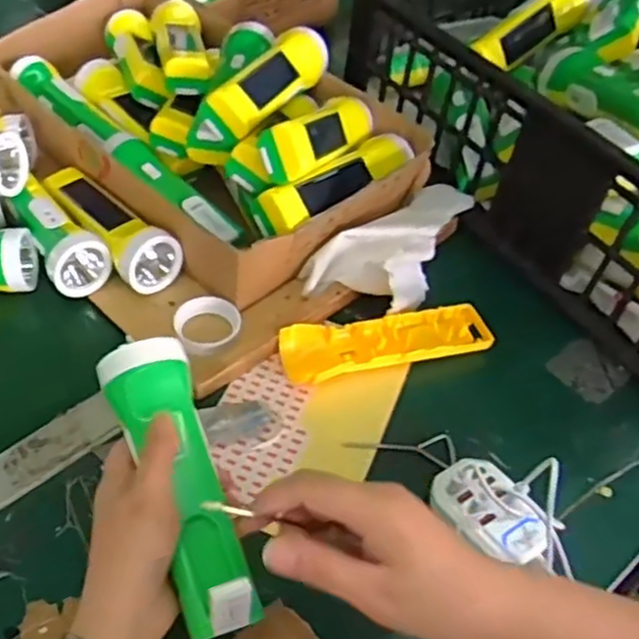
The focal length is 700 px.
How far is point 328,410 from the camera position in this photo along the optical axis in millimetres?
524

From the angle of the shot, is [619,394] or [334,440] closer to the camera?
[334,440]

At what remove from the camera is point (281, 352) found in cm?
56.1

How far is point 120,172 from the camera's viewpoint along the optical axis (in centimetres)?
60.6

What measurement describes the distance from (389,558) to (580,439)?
11.01 inches

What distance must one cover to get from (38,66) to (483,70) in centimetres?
42.6

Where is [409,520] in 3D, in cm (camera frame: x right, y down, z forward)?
(3.8, 9.2, 31.7)

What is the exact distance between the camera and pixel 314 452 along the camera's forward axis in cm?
50.4

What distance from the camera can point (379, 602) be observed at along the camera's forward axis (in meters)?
0.308

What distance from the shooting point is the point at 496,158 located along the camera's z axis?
2.160ft

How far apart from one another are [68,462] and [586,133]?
1.450 ft

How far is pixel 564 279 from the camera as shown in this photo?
640mm

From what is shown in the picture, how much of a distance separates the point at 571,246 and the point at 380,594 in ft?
1.299

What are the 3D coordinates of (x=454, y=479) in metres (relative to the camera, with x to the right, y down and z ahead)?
(0.082, 0.105, 0.458)

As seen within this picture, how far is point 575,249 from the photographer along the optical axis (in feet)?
2.029

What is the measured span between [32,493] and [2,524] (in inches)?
1.16

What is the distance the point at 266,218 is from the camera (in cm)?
56.0

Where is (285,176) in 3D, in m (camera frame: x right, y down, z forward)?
(-0.031, -0.104, 0.551)

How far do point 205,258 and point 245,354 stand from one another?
0.101 m
